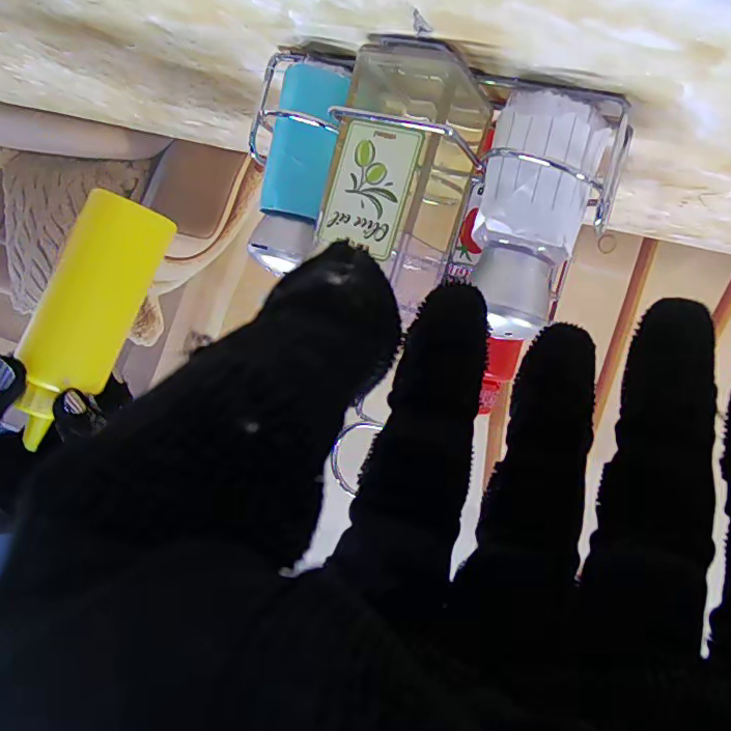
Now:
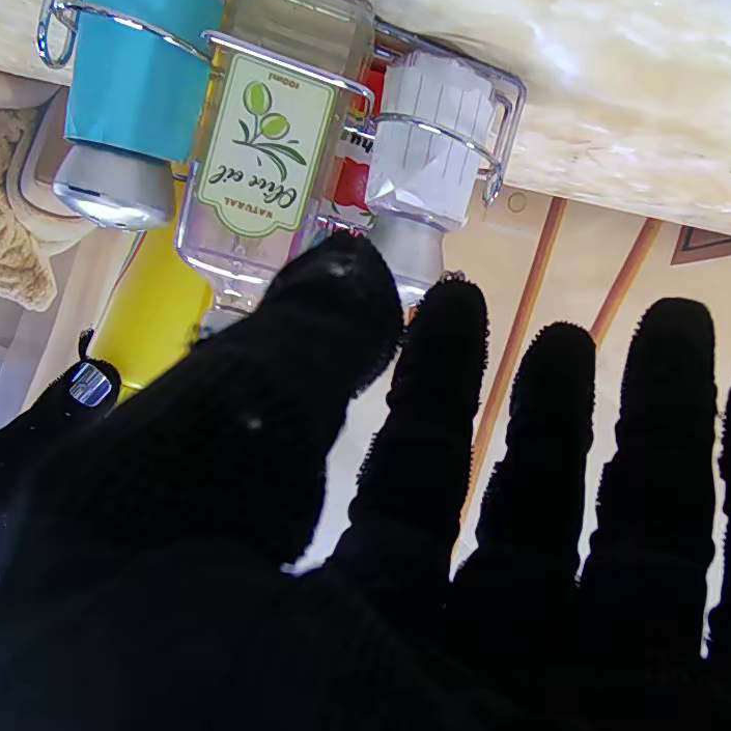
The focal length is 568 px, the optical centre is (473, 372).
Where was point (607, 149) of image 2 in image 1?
[722, 195]
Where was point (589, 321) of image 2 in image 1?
hidden
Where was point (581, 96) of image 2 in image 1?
[713, 147]
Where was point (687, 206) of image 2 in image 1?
out of view
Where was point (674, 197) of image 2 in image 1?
out of view
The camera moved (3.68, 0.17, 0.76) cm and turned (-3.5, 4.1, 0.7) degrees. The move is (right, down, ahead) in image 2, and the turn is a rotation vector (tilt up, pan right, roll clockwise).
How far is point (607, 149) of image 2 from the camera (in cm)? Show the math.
In image 1: (722, 195)
Lens distortion: small
Corrected for the turn = (722, 195) rotated by (3.5, -4.1, -0.7) degrees = (677, 159)
Shift in x = 677 - 607 = 70 px
Pixels from centre = 677 - 473 = 204 px
Depth = (focal length × move right - pixels from centre × move ahead) / shift = (568 × 3.68 - 204 × 0.76) / 70 = (2090.24 - 155.04) / 70 = 1935.2 / 70 = 27.6 cm
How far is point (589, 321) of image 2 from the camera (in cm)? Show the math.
In image 1: hidden, so can't triangulate
Depth by eye ≈ 40.7 cm
